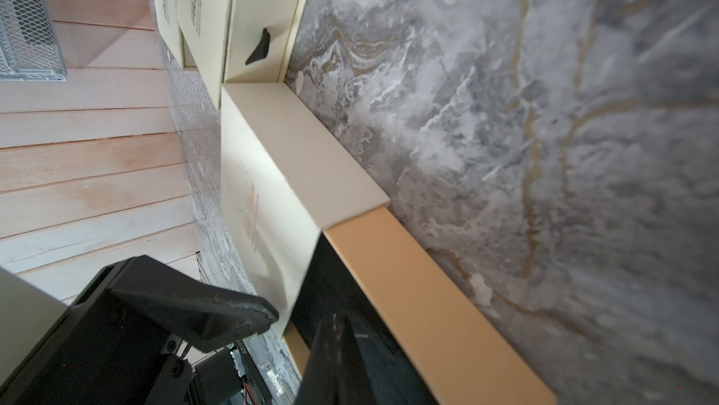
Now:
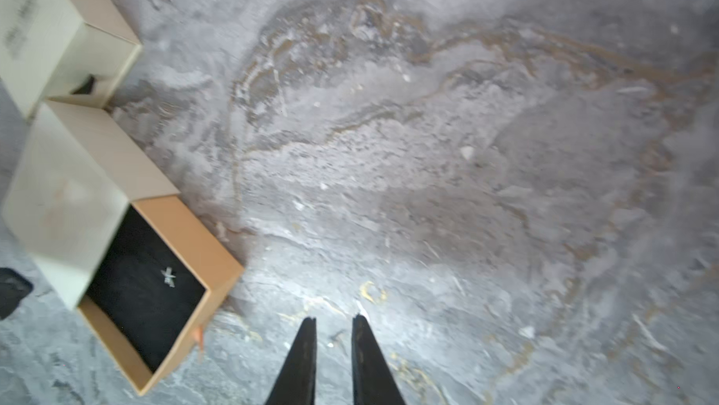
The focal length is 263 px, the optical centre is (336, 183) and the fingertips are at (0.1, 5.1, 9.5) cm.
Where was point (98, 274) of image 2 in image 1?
[298, 308]
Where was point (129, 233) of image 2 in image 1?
[324, 270]
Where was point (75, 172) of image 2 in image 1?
[259, 180]
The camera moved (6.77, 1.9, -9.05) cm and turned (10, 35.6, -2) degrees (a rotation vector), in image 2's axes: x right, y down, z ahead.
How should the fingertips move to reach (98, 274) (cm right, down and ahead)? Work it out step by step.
Match in image 1: (298, 308)
Lens distortion: small
Corrected for the turn = (298, 308) rotated by (-10, -35.6, 2) degrees = (50, 435)
Shift in y = 435 - 274 = 161 px
Pixels from centre = 435 - 183 = 252 px
Depth = (focal length * move down - pixels from centre * move ahead) / shift = (263 * 1.9 - 252 * (-9.05)) / 161 = (499.7 - (-2280.6)) / 161 = 2780.3 / 161 = 17.3 cm
Right of the camera: about -15.7 cm
Down from the camera: about 5.6 cm
Offset = (right, down, depth) - fingertips = (-15.7, 5.6, 17.3) - (0.1, 5.1, 9.5) = (-15.8, 0.5, 7.8) cm
Would the fingertips close on that exact spot? no
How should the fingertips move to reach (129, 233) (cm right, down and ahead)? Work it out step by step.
Match in image 1: (324, 270)
Lens distortion: small
Corrected for the turn = (324, 270) rotated by (-10, -35.6, 2) degrees = (111, 357)
Shift in y = 357 - 233 = 124 px
Pixels from centre = 357 - 183 = 174 px
Depth = (focal length * move down - pixels from centre * move ahead) / shift = (263 * 1.9 - 174 * (-9.05)) / 124 = (499.7 - (-1574.7)) / 124 = 2074.4 / 124 = 16.7 cm
Right of the camera: about -13.2 cm
Down from the camera: about 3.0 cm
Offset = (right, down, depth) - fingertips = (-13.2, 3.0, 16.7) - (0.1, 5.1, 9.5) = (-13.3, -2.1, 7.2) cm
Would the fingertips close on that exact spot? no
